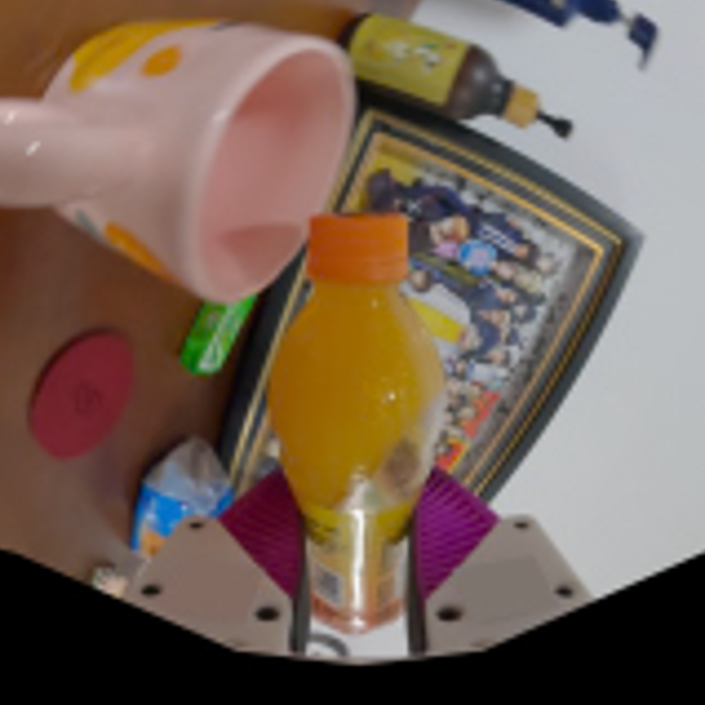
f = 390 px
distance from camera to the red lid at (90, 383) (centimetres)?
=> About 19.3 centimetres.
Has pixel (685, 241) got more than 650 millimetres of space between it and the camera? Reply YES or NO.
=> NO
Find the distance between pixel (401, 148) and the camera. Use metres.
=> Approximately 0.336 metres.
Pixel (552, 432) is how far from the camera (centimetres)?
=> Approximately 47.7 centimetres.
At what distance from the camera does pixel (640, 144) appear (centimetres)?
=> Maybe 33.7 centimetres.
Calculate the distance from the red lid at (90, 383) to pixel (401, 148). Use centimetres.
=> Straight line: 33.2 centimetres.
